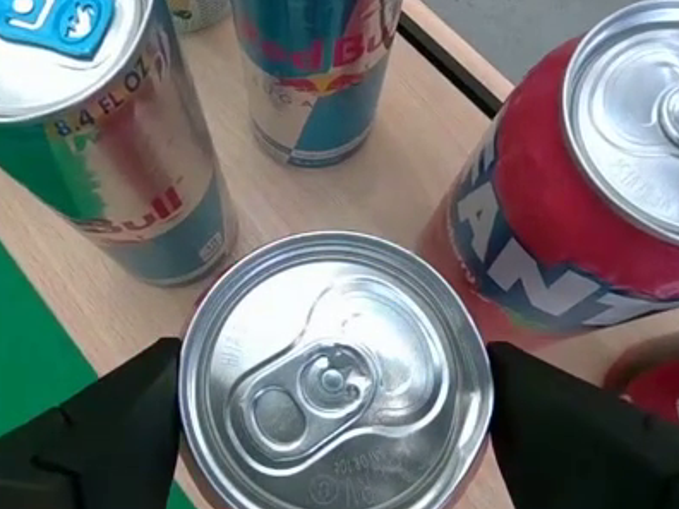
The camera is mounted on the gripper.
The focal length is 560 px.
1. When you look at this picture and think about how far things are from the camera, which would you say is nearer, the spot at [240, 341] or the spot at [645, 381]?
The spot at [240, 341] is closest.
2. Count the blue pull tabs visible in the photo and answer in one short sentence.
There is one blue pull tab.
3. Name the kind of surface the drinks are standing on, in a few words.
A light wood-look tabletop.
4. Where along the depth axis is the spot at [254, 209], counting from the camera?
23.1 cm or so.
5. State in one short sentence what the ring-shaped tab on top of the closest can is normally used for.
It is normally used to open the can.
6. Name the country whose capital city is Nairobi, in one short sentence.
Nairobi is the capital of Kenya.
